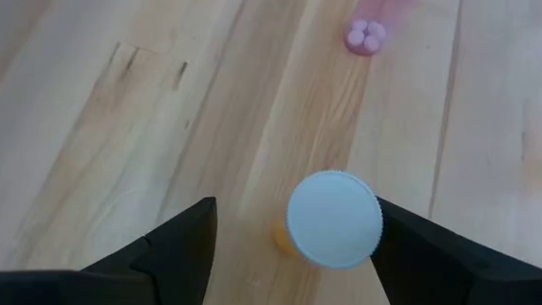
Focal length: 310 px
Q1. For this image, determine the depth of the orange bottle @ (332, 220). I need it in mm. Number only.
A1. 82

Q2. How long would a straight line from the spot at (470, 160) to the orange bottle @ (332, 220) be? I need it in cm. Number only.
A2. 11.6

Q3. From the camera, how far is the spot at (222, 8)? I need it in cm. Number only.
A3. 17.2

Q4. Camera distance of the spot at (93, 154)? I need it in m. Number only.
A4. 0.142

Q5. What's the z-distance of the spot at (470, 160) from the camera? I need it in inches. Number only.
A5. 6.3

